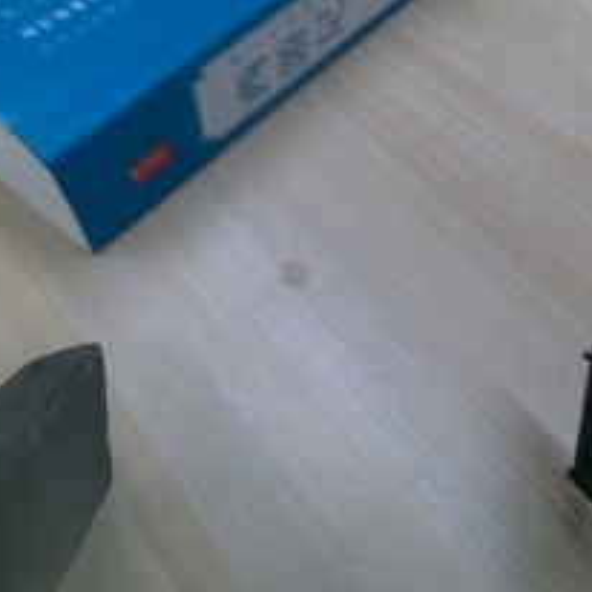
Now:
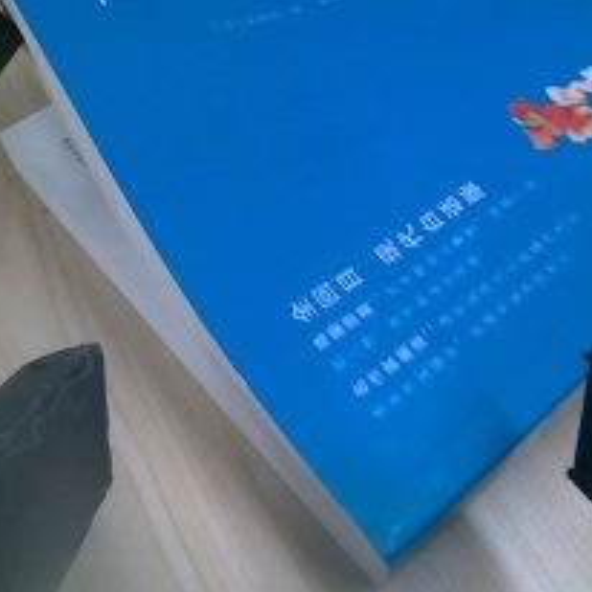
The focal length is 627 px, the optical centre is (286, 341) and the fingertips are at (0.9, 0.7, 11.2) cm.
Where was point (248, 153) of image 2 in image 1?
out of view
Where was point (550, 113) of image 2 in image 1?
out of view
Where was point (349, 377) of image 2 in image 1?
[16, 23]
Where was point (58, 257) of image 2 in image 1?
out of view
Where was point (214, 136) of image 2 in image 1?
out of view
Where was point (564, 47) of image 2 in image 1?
out of view
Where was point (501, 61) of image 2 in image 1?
out of view
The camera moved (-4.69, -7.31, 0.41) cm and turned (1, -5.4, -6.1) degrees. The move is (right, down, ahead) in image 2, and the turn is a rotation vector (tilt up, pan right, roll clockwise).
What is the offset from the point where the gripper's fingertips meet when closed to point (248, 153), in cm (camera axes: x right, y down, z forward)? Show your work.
Match in image 1: out of view, so can't triangulate
Depth by eye ≈ 13.6 cm
Right of the camera = (x - centre x) · depth / focal length = (248 - 286) · 13.6 / 627 = -0.8 cm
Down from the camera = (y - centre y) · depth / focal length = (153 - 341) · 13.6 / 627 = -4.1 cm
From the fingertips = (right, down, depth) - fingertips = (-0.8, -4.1, 13.6) - (0.9, 0.7, 11.2) = (-1.7, -4.8, 2.4) cm
Between the fingers? no
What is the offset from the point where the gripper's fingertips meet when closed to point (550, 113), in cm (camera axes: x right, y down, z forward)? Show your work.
Match in image 1: out of view, so can't triangulate
Depth by eye ≈ 15.5 cm
Right of the camera = (x - centre x) · depth / focal length = (550 - 286) · 15.5 / 627 = 6.5 cm
Down from the camera = (y - centre y) · depth / focal length = (113 - 341) · 15.5 / 627 = -5.6 cm
From the fingertips = (right, down, depth) - fingertips = (6.5, -5.6, 15.5) - (0.9, 0.7, 11.2) = (5.6, -6.3, 4.3) cm
Between the fingers? no
